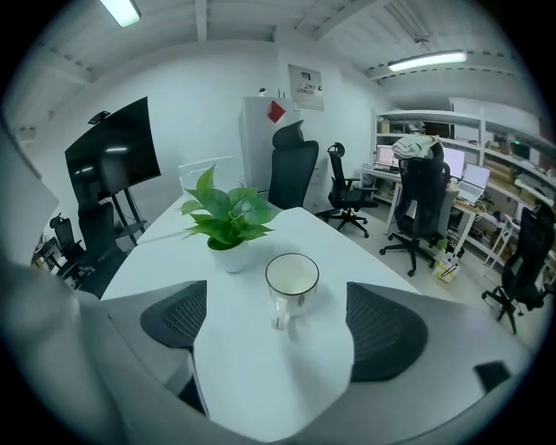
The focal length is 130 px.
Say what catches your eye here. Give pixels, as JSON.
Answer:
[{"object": "white cup", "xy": [293, 286]}]

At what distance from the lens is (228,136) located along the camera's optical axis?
52.51 inches

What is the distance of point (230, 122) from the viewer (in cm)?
126.8

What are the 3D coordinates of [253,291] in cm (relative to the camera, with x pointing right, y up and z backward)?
(-4.2, -14.7, -25.1)

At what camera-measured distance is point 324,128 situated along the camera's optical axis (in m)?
1.470

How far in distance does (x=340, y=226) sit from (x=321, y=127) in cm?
133.1

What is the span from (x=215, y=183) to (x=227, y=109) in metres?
1.211

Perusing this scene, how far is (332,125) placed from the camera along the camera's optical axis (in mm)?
1507

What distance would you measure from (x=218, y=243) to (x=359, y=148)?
2.672 meters

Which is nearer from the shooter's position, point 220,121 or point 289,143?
point 289,143

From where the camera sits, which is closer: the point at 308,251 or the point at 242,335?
the point at 242,335

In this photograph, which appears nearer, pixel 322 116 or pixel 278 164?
pixel 278 164

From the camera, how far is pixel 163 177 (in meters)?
1.231

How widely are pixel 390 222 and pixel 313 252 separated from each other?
1.739 meters

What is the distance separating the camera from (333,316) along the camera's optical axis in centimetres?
18.7

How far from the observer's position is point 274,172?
103.2 centimetres

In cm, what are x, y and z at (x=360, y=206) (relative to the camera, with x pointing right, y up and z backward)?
(100.4, 16.4, -134.7)

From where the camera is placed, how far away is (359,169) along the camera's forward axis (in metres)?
2.111
